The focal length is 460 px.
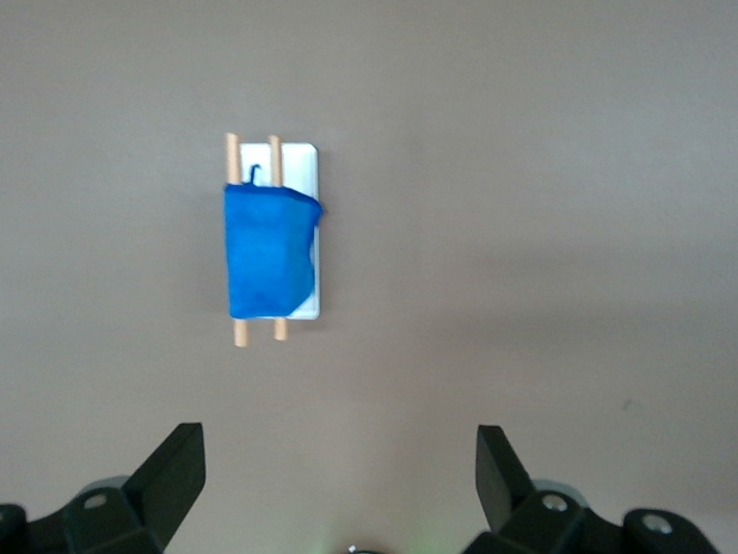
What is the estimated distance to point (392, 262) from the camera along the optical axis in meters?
0.648

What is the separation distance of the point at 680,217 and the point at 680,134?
0.360ft

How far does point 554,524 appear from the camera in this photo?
0.336 ft

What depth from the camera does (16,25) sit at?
62.2cm

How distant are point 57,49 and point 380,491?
0.776m

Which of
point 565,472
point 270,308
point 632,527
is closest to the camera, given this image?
point 632,527

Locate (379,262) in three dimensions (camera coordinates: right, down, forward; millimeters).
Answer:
(14, -21, 649)

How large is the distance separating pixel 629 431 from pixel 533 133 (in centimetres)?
45.0

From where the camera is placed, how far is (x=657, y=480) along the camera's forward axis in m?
0.677

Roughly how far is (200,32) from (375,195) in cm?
31.8

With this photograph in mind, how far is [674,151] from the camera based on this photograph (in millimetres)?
608

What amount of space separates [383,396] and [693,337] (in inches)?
17.47

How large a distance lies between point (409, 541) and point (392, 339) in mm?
324

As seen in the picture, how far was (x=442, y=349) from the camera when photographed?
66.2 cm

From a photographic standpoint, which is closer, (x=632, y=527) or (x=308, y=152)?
(x=632, y=527)

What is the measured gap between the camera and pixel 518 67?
60.1 centimetres

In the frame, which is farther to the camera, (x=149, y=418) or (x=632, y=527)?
(x=149, y=418)

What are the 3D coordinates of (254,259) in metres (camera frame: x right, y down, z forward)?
(-0.131, -0.020, 0.531)

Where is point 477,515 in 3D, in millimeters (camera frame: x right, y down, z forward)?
(164, 362, 698)

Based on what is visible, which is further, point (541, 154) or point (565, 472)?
point (565, 472)

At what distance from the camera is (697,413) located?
65.9 cm

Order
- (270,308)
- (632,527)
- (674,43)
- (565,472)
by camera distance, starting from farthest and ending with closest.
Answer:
(565,472) > (674,43) > (270,308) > (632,527)

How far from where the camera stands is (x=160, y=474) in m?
0.121
